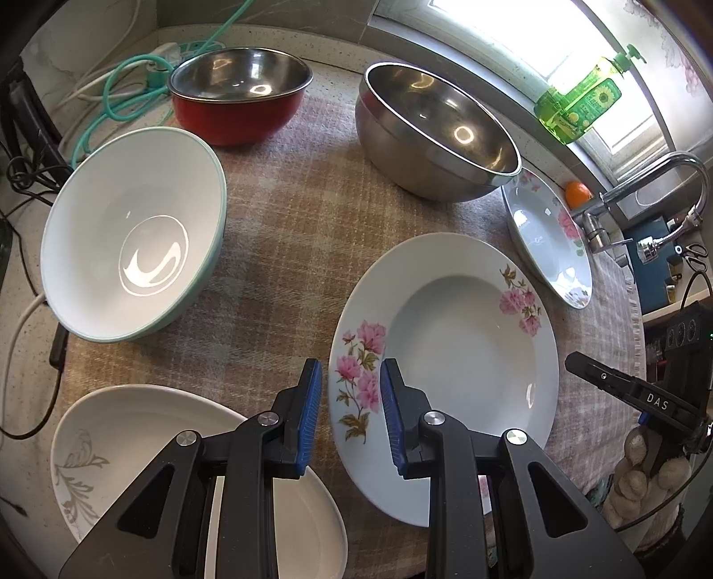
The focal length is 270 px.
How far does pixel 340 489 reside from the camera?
135mm

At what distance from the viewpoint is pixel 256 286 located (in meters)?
0.155

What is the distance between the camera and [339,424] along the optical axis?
12.1 cm

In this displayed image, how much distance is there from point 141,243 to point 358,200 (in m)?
0.153

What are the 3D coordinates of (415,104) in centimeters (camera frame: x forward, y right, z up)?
(19.9, 5.8, 17.2)

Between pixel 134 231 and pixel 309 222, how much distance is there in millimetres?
115

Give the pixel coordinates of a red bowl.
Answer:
[240, 95]

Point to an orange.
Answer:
[577, 193]

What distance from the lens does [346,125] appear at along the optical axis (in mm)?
223

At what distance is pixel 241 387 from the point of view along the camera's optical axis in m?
0.138

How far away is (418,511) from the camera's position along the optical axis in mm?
116

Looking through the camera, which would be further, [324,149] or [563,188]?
[563,188]

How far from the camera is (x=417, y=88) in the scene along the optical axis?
19.7 cm

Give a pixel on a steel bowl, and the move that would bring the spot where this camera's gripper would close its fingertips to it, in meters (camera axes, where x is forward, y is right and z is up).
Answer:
(436, 129), offset (0.079, 0.078, 0.187)

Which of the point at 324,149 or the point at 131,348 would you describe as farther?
the point at 324,149

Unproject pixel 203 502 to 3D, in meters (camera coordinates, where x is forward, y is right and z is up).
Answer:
(0.052, -0.041, -0.058)

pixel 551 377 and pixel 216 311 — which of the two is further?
pixel 551 377

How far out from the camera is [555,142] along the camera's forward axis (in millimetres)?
353

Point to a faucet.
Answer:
(645, 177)

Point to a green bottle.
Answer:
(579, 98)

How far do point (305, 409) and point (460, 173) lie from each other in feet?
0.510

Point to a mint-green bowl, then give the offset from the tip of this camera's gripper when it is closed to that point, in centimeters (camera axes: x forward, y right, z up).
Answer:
(129,232), offset (-1.2, -13.0, 7.2)

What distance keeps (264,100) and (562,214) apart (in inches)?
14.28
